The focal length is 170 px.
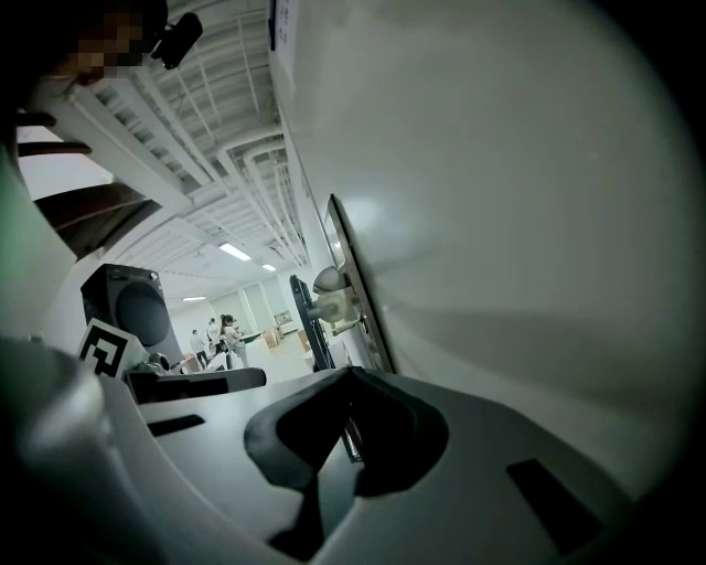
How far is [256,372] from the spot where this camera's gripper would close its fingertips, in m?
0.101

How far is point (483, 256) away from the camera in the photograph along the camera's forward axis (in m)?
0.061

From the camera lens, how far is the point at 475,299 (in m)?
0.072

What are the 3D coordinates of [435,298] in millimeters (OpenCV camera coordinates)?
(55, 9, 103)

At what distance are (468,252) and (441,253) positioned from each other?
17 mm

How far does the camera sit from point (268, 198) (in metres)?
1.675

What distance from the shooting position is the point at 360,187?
143 mm

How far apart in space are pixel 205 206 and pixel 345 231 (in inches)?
83.01

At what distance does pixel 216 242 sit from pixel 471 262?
3.358 metres

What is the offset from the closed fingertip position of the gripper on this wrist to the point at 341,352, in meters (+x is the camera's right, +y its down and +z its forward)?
(-0.141, 0.900, 2.152)

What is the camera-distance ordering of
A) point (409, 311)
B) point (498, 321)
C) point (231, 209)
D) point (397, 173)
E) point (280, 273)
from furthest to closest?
1. point (280, 273)
2. point (231, 209)
3. point (409, 311)
4. point (397, 173)
5. point (498, 321)

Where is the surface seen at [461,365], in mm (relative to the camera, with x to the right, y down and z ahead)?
(74, 54, 94)

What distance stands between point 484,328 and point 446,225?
0.056 m

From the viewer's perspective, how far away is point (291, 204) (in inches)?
83.22

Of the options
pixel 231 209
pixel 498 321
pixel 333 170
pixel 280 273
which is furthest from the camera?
pixel 280 273

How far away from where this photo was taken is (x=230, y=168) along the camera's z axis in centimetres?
100.9

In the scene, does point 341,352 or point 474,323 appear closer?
point 474,323

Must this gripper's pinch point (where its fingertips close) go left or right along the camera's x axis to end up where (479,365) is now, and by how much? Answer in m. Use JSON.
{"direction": "right", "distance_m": 0.082}

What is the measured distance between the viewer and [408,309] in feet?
0.469

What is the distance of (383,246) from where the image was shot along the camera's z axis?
0.484 feet

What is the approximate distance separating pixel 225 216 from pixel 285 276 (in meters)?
2.598

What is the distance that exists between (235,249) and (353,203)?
3445 mm

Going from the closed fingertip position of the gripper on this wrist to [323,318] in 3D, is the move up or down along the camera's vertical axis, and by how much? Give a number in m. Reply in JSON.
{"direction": "down", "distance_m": 0.076}

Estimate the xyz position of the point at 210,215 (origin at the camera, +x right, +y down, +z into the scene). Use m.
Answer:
(-1.853, -0.910, 1.699)

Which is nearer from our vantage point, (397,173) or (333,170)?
(397,173)

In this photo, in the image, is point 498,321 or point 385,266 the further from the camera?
point 385,266

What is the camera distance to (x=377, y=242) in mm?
154
